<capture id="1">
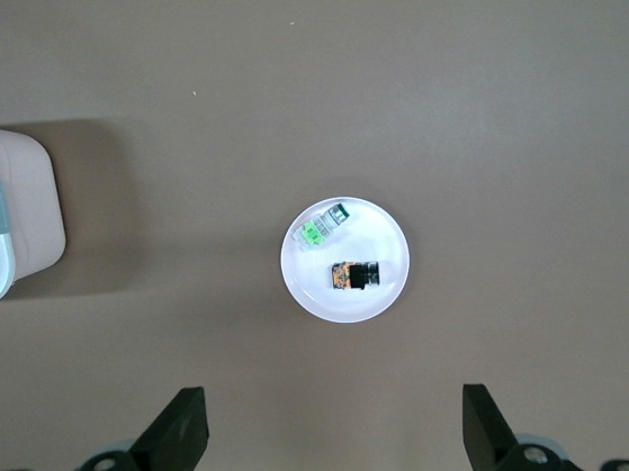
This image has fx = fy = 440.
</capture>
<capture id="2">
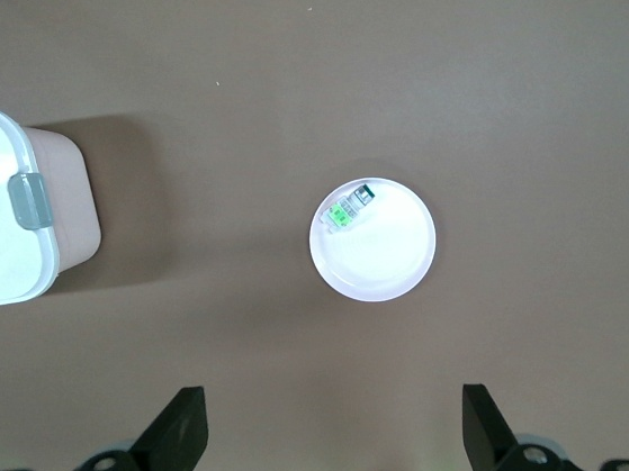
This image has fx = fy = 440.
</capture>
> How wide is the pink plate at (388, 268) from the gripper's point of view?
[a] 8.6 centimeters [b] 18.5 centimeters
b
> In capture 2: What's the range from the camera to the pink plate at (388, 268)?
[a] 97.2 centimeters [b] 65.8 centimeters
b
